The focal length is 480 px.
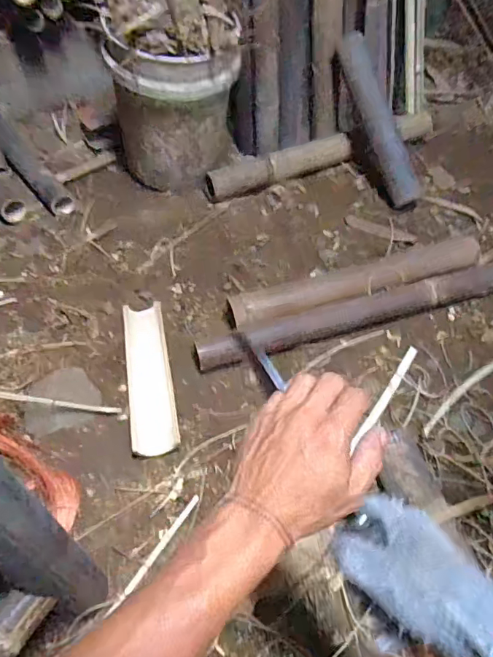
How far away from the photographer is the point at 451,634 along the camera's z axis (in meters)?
0.31

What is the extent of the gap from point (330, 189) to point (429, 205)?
259 mm

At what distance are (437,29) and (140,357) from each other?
61.39 inches

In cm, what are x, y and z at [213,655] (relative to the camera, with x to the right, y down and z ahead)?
(-4.3, 42.9, 63.1)

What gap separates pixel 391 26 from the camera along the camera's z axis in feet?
4.25

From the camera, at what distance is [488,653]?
0.975ft

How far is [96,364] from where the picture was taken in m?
0.93

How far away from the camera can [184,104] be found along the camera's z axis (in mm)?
1064

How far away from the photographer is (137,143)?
1186mm

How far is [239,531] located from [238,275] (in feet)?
2.76

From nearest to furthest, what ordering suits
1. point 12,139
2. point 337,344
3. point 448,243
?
point 337,344
point 448,243
point 12,139

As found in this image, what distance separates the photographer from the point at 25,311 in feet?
3.29

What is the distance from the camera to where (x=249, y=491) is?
32.3 centimetres

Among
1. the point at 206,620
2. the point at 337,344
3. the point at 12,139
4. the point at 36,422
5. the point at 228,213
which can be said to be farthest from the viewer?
the point at 12,139

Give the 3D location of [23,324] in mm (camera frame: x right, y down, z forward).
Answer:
(-453, -8, 981)

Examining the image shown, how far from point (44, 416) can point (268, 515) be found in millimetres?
648

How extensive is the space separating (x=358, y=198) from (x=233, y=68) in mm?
441

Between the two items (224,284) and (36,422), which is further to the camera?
(224,284)

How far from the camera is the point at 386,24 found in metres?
1.28

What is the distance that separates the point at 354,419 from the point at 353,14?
1.25m

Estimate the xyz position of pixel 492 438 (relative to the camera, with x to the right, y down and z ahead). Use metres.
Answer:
(0.419, 0.187, 0.819)

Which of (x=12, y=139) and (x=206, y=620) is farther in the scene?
(x=12, y=139)
